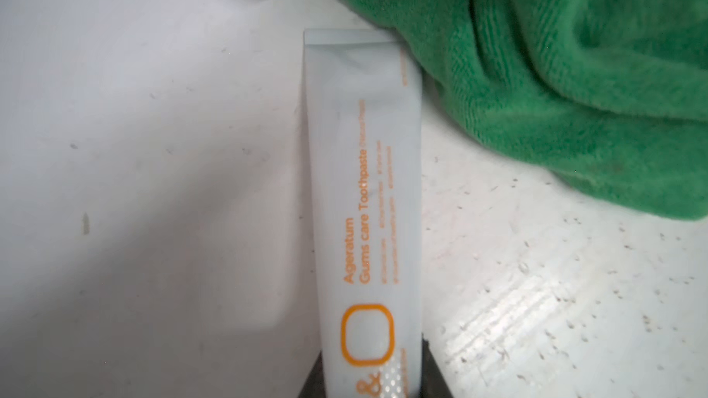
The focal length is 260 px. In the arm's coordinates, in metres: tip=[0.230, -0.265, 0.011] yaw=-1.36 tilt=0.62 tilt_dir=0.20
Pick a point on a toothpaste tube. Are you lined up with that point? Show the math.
Toothpaste tube: pixel (362, 196)
Going straight down, the gripper lands at: (370, 350)
Offset right in the image ≈ -0.002 m
Offset up in the image ≈ 0.051 m
Image right, in the arm's axes = (cos(yaw), sin(yaw)) = (cos(-1.36), sin(-1.36)) = (0.209, -0.978)
Image up, in the arm's axes = (-sin(yaw), cos(yaw)) = (0.978, 0.209)
Move = offset right · image right + offset up · image up = -0.002 · (0.209, -0.978) + 0.051 · (0.978, 0.209) = (0.049, 0.013) m
Target = tip + move = (0.230, -0.265) + (0.049, 0.013) = (0.279, -0.252) m
Length of the move = √(0.049² + 0.013²) = 0.051 m
Lined up (within 0.02 m)? 0.051 ≥ 0.02, so no
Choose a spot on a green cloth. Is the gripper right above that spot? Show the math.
Green cloth: pixel (583, 96)
Going straight down, the gripper lands at: (370, 350)
Offset right in the image ≈ 0.060 m
Offset up in the image ≈ 0.074 m
Image right, in the arm's axes = (cos(yaw), sin(yaw)) = (cos(-1.36), sin(-1.36)) = (0.209, -0.978)
Image up, in the arm's axes = (-sin(yaw), cos(yaw)) = (0.978, 0.209)
Move = offset right · image right + offset up · image up = 0.060 · (0.209, -0.978) + 0.074 · (0.978, 0.209) = (0.085, -0.043) m
Target = tip + move = (0.230, -0.265) + (0.085, -0.043) = (0.315, -0.308) m
Length of the move = √(0.085² + (-0.043)²) = 0.095 m
Lined up (within 0.02 m)? 0.095 ≥ 0.02, so no
